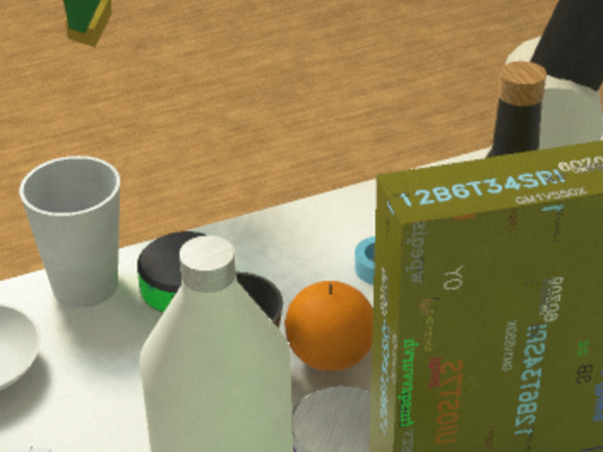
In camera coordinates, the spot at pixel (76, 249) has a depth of 41.5 in.
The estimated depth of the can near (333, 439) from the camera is 36.9 in.
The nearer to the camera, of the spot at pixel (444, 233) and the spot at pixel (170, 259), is the spot at pixel (444, 233).
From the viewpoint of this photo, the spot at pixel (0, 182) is 104.2 in away.
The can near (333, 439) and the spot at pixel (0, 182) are 73.1 in apart.
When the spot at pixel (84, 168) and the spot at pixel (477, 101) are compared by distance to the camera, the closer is the spot at pixel (84, 168).
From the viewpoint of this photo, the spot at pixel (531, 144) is 33.7 in away.
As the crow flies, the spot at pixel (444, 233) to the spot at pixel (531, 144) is 6.3 in.
